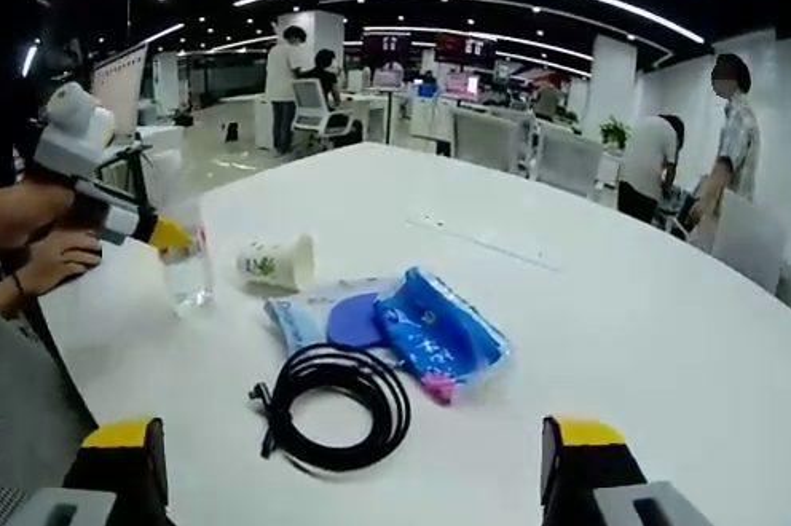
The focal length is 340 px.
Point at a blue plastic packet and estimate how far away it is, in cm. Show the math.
Location: (448, 346)
Edges: (404, 360), (467, 304)
Size in the image = sqrt((467 - 404)**2 + (360 - 304)**2) = 84 px
Actual size ~ 8.4 cm
Distance from the camera = focal length * actual size / size in the image = 340 * 8.4 / 84 = 34.0 cm
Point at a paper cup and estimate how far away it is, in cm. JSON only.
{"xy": [286, 266], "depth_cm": 38.5}
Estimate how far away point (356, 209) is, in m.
0.66
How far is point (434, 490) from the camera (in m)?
0.22
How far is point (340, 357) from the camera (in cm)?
30.3
